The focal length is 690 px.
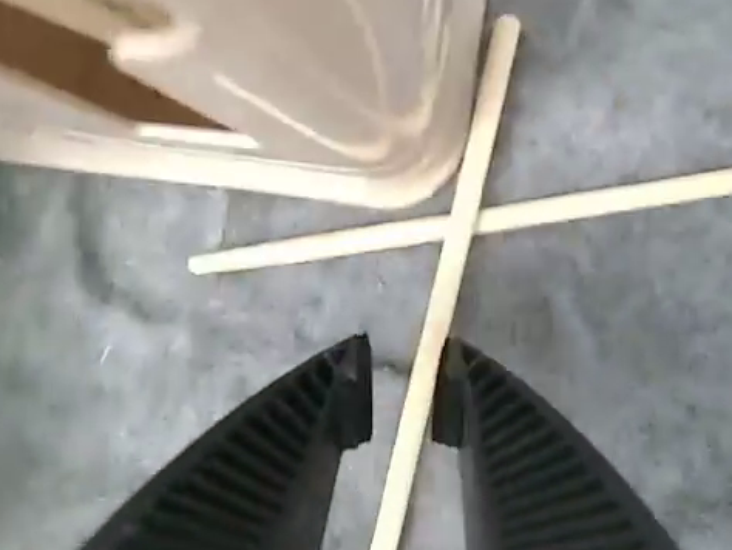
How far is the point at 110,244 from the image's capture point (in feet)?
0.579

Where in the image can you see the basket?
[223, 16]

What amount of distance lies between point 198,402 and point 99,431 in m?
0.026

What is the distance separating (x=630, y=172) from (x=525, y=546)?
3.87 inches

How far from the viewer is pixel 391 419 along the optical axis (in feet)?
0.532

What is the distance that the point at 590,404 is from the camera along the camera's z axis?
15.4cm

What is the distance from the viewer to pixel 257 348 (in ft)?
0.554

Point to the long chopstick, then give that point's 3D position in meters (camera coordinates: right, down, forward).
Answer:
[462,232], at (0.022, -0.010, 0.158)

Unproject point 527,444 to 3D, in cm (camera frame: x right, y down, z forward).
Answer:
(2.4, 2.5, 10.1)

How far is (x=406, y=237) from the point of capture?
0.161 m

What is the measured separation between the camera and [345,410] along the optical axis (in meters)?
0.118

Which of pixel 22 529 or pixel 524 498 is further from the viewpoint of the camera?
pixel 22 529

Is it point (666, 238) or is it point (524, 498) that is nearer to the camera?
point (524, 498)

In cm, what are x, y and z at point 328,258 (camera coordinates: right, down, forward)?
(-0.9, -0.4, 16.7)

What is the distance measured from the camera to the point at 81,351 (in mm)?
177

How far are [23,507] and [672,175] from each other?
17.2 centimetres

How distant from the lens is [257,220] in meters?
0.170

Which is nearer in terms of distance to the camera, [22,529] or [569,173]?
[569,173]

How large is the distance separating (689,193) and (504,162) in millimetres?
42
